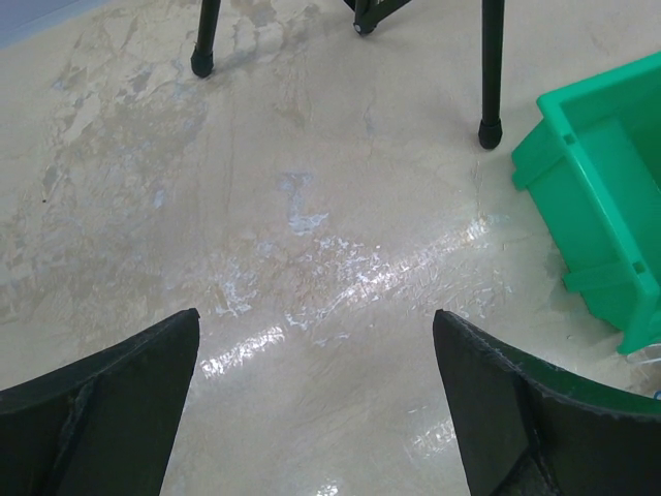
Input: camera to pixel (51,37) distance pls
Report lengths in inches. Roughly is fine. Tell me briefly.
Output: Somewhere near 15 inches.
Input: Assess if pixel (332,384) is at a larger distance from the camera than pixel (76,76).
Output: No
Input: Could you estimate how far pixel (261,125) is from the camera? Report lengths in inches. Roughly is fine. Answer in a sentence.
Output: It's 14 inches away.
